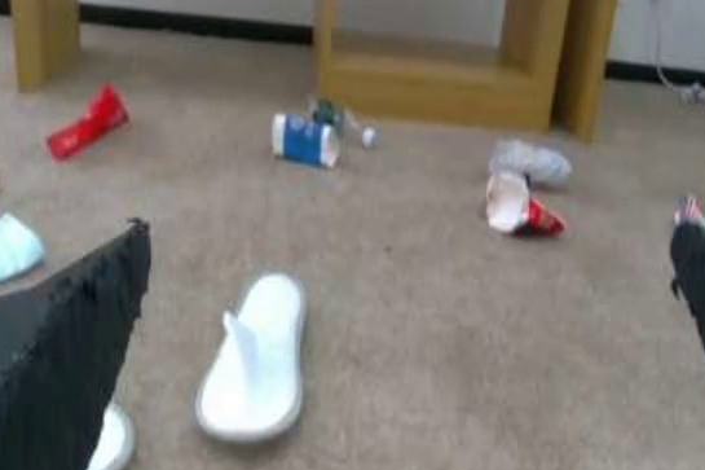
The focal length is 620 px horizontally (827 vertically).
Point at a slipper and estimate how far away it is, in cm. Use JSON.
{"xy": [247, 402], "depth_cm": 61.7}
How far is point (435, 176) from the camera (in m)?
1.232
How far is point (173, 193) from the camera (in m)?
1.038
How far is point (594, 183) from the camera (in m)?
1.314
